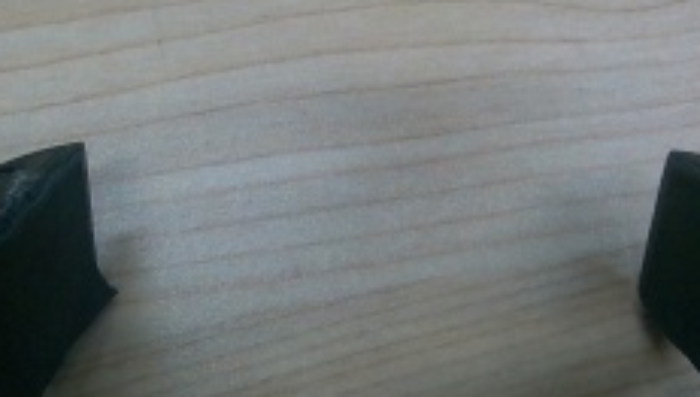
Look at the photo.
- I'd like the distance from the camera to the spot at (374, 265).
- approximately 105 mm
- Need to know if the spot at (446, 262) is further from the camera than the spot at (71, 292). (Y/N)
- Y
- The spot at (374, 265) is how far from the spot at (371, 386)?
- approximately 18 mm
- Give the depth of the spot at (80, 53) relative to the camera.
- approximately 117 mm
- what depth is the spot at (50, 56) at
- approximately 116 mm
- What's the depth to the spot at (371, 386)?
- approximately 98 mm
